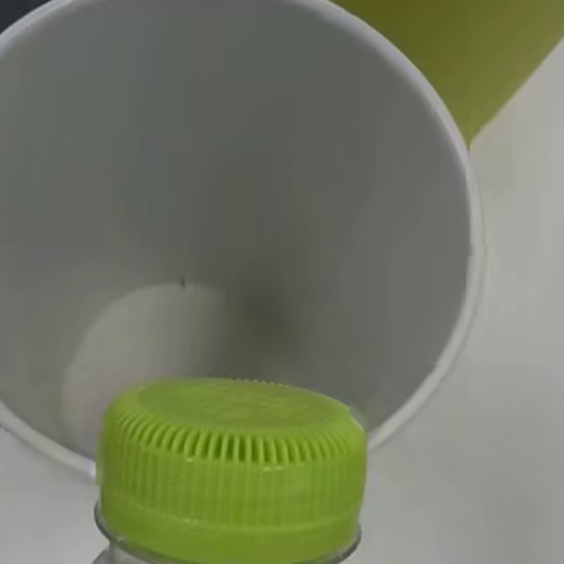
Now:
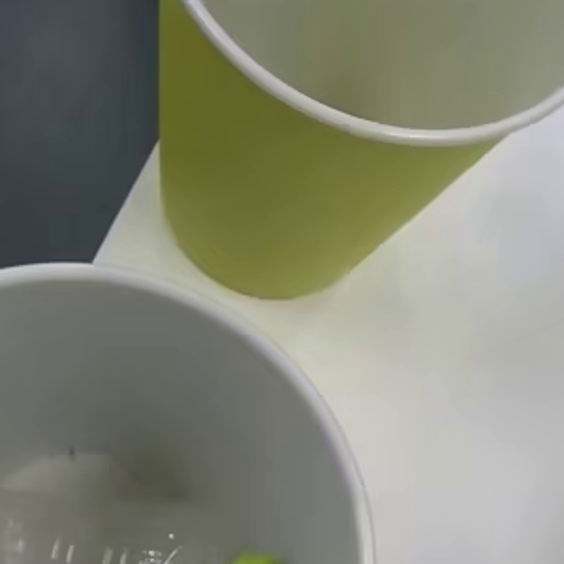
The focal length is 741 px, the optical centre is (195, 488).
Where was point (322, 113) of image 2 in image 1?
out of view
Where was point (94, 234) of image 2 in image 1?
hidden
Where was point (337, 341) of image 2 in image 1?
hidden
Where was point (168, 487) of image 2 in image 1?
[271, 322]
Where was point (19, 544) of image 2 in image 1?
[125, 360]
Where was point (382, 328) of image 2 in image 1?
[495, 201]
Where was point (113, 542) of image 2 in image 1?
[213, 369]
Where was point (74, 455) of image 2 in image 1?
[184, 286]
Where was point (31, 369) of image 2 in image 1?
[165, 129]
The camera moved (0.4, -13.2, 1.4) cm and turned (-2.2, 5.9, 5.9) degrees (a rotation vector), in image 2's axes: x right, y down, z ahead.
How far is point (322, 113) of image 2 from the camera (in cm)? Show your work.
Same point in image 1: out of view, so can't triangulate
Estimated depth: about 28.1 cm
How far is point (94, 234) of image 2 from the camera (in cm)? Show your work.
Same point in image 1: hidden, so can't triangulate
Estimated depth: about 131.6 cm
